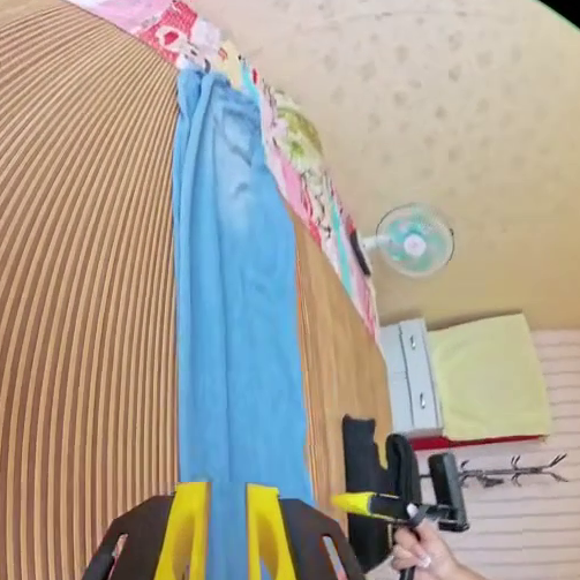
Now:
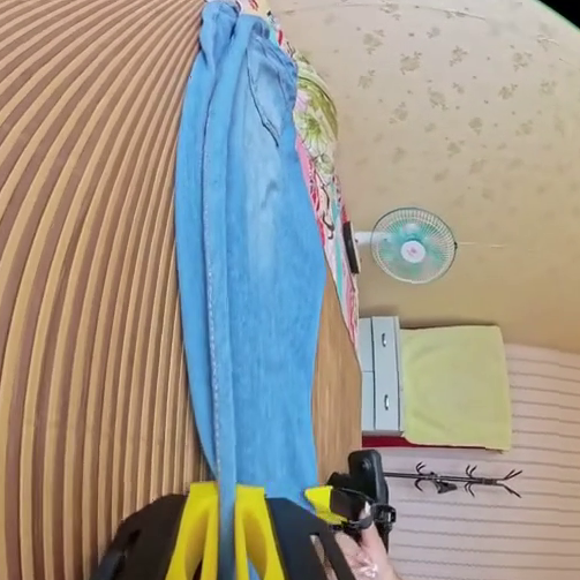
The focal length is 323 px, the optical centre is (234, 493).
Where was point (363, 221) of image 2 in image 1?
[368, 227]
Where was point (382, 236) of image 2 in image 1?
[386, 238]
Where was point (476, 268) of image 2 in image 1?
[485, 256]
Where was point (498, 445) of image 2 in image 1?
[538, 431]
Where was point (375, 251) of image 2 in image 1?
[383, 254]
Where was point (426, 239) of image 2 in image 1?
[424, 232]
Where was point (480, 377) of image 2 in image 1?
[511, 366]
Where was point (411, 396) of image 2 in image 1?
[446, 393]
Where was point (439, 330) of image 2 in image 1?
[466, 326]
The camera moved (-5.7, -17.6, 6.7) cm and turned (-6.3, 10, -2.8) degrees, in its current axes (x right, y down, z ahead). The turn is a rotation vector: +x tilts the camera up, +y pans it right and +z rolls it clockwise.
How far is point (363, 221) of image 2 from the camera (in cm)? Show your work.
Match in image 1: (368, 227)
Lens distortion: too large to triangulate
Depth ≈ 109.1 cm
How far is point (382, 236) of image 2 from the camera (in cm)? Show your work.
Match in image 1: (386, 238)
Lens distortion: too large to triangulate
Depth ≈ 97.0 cm
